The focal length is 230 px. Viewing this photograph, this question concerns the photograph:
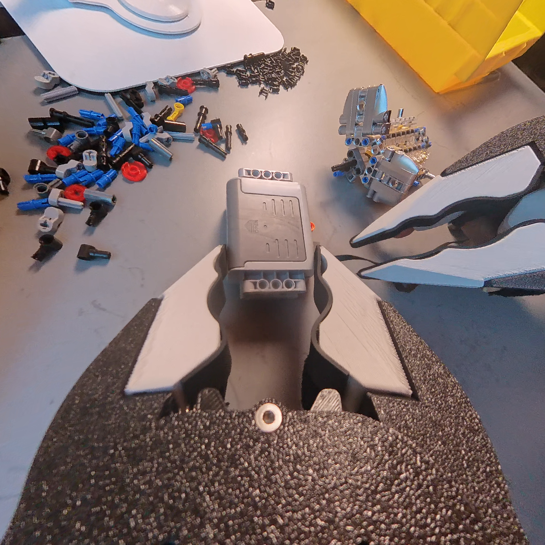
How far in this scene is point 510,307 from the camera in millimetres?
221

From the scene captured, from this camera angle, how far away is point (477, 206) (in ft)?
0.452

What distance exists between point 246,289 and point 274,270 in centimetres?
2.0

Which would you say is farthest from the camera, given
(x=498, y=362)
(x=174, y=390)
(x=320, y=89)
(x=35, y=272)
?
(x=320, y=89)

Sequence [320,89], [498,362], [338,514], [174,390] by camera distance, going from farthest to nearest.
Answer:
[320,89]
[498,362]
[174,390]
[338,514]

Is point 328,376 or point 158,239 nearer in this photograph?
point 328,376

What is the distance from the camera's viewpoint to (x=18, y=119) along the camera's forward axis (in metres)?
0.156

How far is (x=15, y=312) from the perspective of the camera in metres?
0.123

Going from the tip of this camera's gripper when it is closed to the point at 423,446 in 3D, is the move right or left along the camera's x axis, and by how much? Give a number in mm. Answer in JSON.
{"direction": "right", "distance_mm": 34}

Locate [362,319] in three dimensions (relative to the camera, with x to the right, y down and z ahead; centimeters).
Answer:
(3.3, 1.7, 8.4)

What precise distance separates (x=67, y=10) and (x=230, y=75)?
137 mm

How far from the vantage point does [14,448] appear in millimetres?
107

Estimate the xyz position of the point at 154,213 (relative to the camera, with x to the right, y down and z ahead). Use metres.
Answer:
(-0.083, -0.042, 0.161)

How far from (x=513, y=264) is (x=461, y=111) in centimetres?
32.1

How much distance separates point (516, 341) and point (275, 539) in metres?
0.283

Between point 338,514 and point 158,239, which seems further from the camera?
point 158,239

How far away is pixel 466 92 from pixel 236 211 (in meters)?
0.427

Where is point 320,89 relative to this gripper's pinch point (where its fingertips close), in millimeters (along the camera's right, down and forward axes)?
(53, -187, 99)

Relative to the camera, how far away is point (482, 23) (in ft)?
0.796

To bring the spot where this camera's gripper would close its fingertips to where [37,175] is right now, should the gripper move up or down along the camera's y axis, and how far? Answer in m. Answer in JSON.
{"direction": "up", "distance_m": 0.046}

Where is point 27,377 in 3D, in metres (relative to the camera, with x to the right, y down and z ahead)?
(-0.125, 0.053, 0.116)

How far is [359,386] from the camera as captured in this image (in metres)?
0.063

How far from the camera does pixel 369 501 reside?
41 mm

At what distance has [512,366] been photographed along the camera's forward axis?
0.199 m

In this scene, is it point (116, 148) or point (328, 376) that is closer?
point (328, 376)

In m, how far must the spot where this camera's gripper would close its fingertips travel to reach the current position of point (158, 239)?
0.078

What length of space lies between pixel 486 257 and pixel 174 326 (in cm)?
16.1
